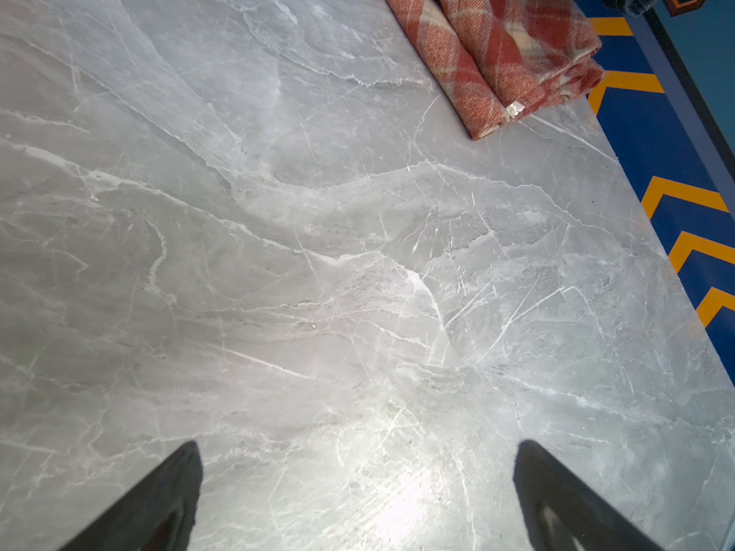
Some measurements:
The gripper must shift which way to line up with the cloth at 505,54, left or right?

right

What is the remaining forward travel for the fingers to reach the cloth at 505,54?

That'd be 279 mm.

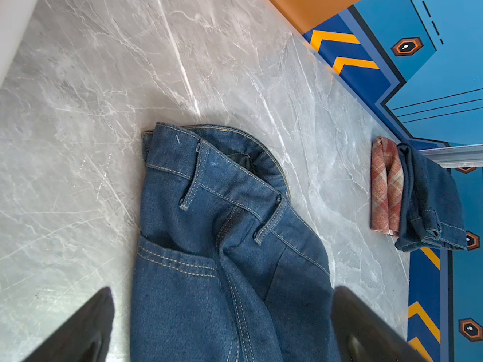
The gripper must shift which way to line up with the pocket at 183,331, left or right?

left

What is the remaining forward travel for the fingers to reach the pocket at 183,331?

That'd be 74 mm.

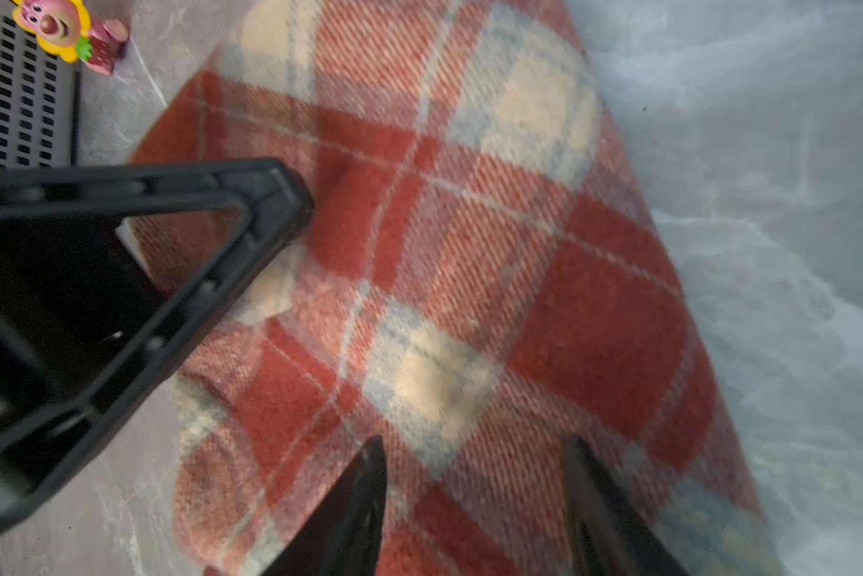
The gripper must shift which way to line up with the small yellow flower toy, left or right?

left

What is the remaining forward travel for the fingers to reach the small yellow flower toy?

That'd be 272 mm.

